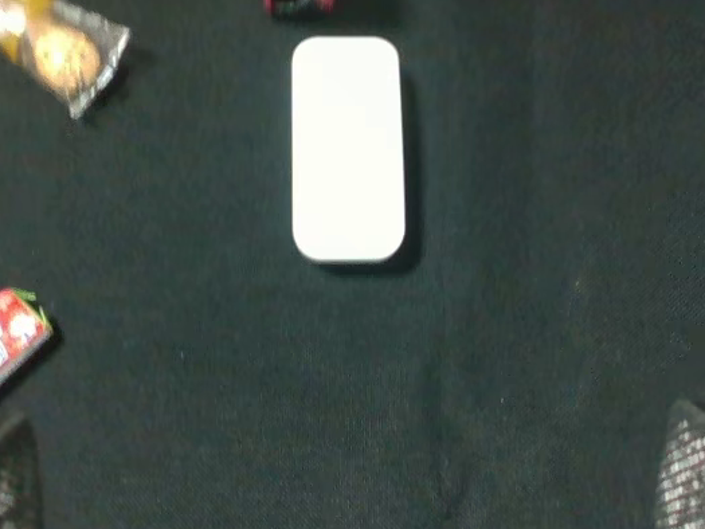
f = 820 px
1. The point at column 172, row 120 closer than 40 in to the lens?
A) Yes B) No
A
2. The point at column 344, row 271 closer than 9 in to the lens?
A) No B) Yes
A
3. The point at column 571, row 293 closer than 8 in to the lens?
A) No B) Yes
A
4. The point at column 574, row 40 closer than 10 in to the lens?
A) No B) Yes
A
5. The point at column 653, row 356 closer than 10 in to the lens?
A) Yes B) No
B
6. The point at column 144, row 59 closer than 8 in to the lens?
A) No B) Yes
A
